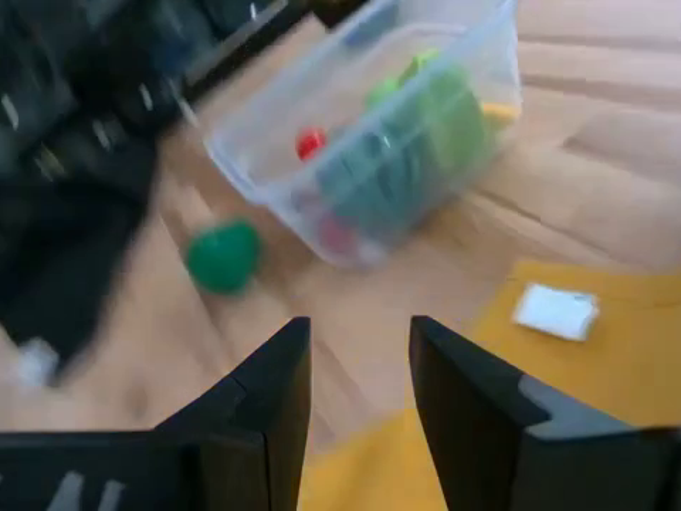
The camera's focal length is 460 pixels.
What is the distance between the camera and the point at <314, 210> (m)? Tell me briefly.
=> Its depth is about 0.221 m.
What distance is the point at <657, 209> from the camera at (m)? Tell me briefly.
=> Maybe 0.215 m.
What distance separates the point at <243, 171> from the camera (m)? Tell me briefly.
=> 0.277 m or so.
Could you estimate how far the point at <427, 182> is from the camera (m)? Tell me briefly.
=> Looks like 0.246 m.
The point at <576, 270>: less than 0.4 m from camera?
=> Yep.
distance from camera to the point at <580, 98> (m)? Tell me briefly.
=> Roughly 0.288 m from the viewpoint.
